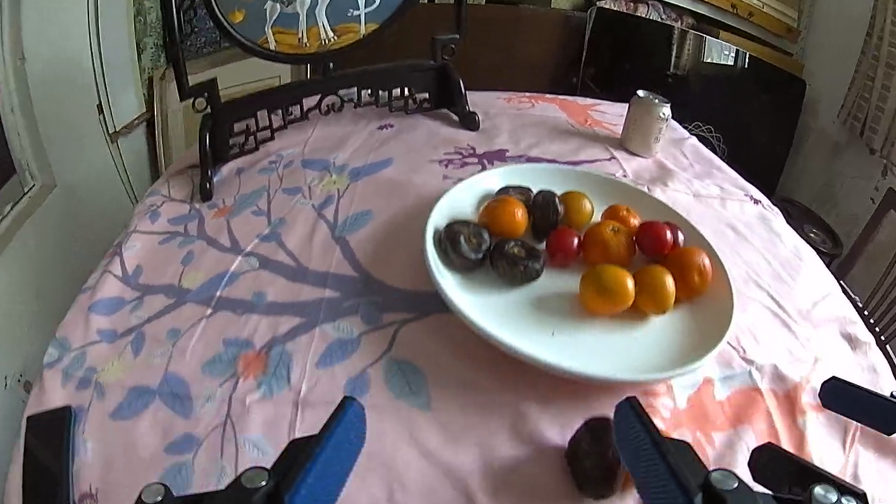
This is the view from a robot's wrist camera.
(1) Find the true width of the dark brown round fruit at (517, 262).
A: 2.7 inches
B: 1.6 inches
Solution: B
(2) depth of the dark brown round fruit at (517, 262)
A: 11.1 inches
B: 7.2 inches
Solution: A
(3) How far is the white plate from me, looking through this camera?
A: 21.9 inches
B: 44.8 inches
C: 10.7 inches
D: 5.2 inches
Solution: C
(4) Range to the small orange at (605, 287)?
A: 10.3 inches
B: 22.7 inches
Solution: A
